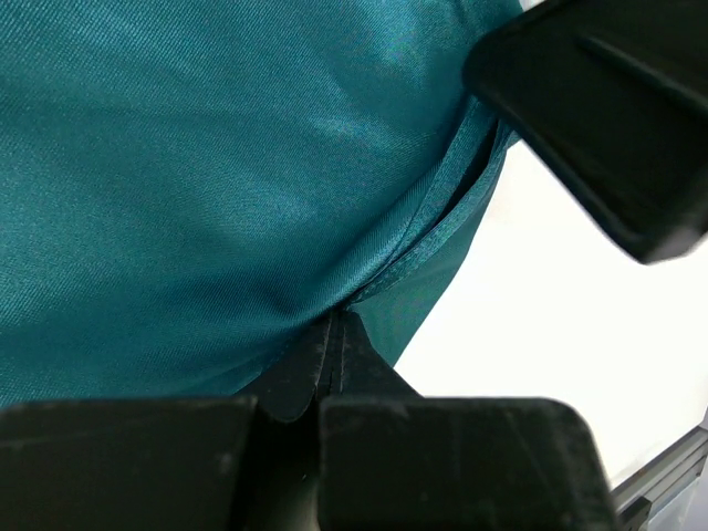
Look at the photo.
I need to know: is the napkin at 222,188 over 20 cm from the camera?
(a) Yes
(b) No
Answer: b
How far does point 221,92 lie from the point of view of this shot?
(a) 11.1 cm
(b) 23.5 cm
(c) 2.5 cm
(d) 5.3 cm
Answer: a
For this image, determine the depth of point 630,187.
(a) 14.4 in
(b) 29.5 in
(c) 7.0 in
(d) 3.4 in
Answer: d
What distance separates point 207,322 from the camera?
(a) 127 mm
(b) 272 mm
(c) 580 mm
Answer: a
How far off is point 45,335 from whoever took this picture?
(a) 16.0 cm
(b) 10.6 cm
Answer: b
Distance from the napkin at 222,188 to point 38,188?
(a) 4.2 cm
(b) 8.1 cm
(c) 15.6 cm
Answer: a
